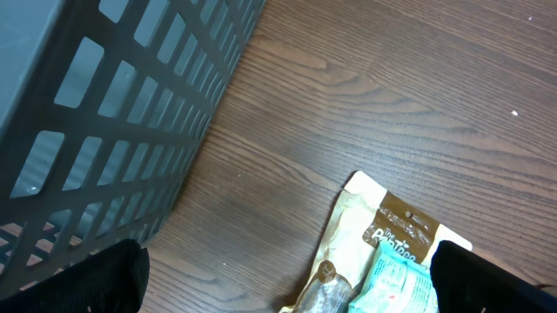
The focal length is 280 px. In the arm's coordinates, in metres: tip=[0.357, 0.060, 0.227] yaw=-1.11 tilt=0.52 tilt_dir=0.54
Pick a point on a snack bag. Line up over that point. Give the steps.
Snack bag: pixel (374, 217)
Spot straight below the gripper: (287, 198)
Offset right in the image ~ 0.096 m
Offset up in the image ~ -0.018 m
Image right, in the arm's axes = (cos(yaw), sin(yaw)) = (cos(-1.11), sin(-1.11)) = (0.445, -0.896)
Image up, in the arm's axes = (-sin(yaw), cos(yaw)) = (0.896, 0.445)
Move = offset right * image right + offset up * image up = 0.096 * (0.445, -0.896) + (-0.018) * (0.896, 0.445) = (0.027, -0.094) m
Target = tip + move = (0.357, 0.060) + (0.027, -0.094) = (0.384, -0.034) m
Length of the move = sqrt(0.027**2 + (-0.094)**2) = 0.098 m
Lined up before the move (within 0.02 m)? 0.098 >= 0.02, so no
